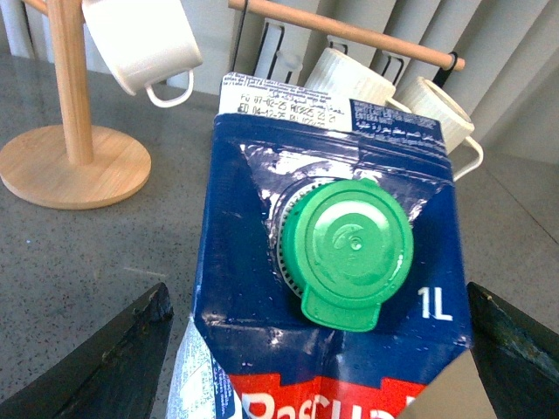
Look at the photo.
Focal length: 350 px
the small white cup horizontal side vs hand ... Left.
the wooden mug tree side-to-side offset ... Left: 19 cm.
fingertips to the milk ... 3 cm.
